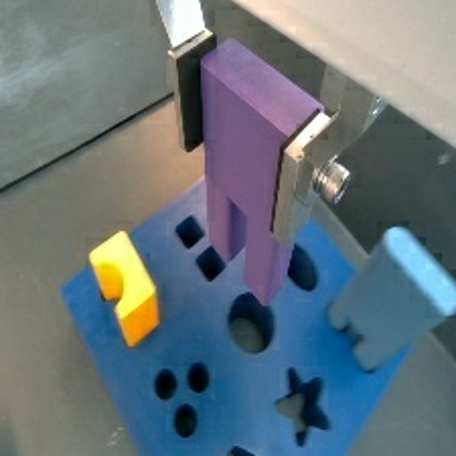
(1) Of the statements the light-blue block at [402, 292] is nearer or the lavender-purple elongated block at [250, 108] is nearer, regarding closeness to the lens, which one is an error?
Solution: the light-blue block is nearer
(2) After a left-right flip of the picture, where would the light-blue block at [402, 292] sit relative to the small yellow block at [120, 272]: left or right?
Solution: left
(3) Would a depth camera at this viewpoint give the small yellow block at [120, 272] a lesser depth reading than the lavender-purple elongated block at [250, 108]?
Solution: no
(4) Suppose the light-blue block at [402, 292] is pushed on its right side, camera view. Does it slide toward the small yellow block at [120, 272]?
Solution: yes
